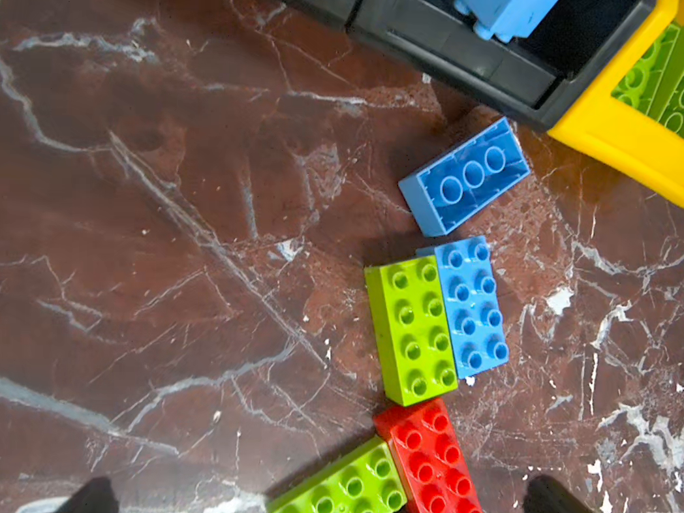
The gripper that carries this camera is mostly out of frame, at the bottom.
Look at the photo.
(1) I'd like to know the vertical offset, gripper frame, from my fingers' line to the green lego seen at 338,504. (in centimetres) Round it.
Solution: 10cm down
(2) How far are the fingers' ends from the blue studded plastic brick seen at 455,186 (centimetres)? Round it.
Solution: approximately 17cm
(3) please estimate depth for the green lego seen at 338,504
(in centimetres) Round it.
Solution: approximately 21cm
